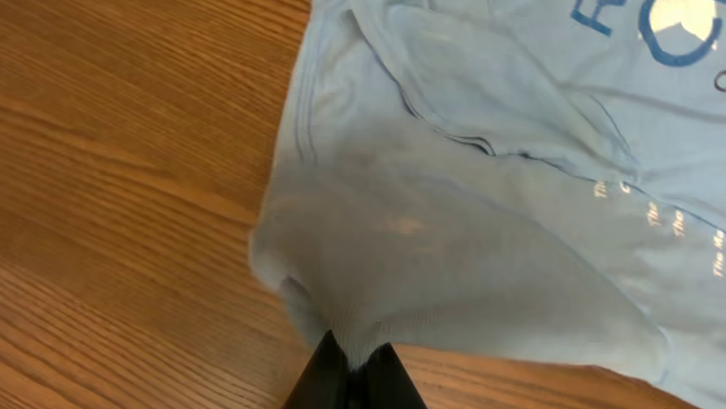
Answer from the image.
### What distance separates the surface at 142,341 from the camera in m? Just the number.
0.326

### What distance separates the surface at 82,373 from the camera in m? Just the number.
0.331

### What distance separates the surface at 319,404 from the camera in m? Just the number.
0.062

